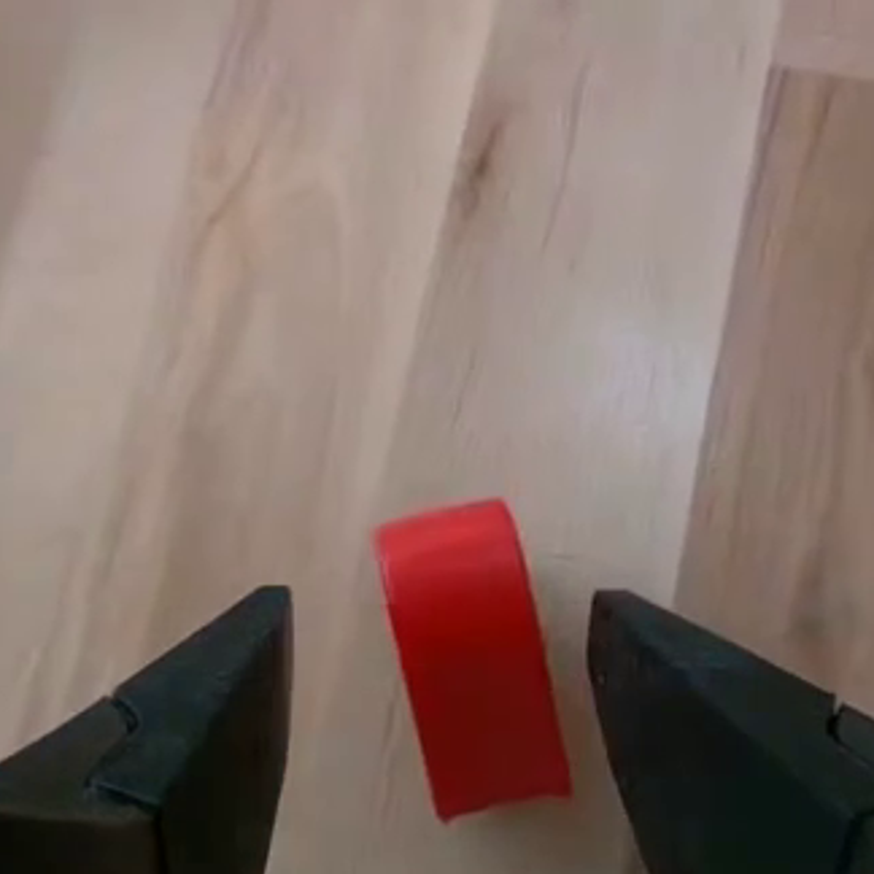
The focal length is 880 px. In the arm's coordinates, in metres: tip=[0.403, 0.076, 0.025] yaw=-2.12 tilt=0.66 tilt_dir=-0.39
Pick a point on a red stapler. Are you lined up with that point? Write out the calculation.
Red stapler: pixel (468, 656)
Spot straight below the gripper: (445, 645)
Offset right in the picture ≈ 0.002 m
Offset up in the picture ≈ -0.002 m
Picture right, in the arm's axes = (cos(yaw), sin(yaw)) = (cos(-2.12), sin(-2.12)) = (-0.522, -0.853)
Picture up, in the arm's axes = (-sin(yaw), cos(yaw)) = (0.853, -0.522)
Move = offset right × picture right + offset up × picture up = 0.002 × (-0.522, -0.853) + (-0.002) × (0.853, -0.522) = (-0.003, -0.001) m
New position = tip + move = (0.403, 0.076) + (-0.003, -0.001) = (0.400, 0.075) m
Length of the move = √((-0.003)² + (-0.001)²) = 0.003 m
Lined up (within 0.02 m)? 0.003 < 0.02, so yes
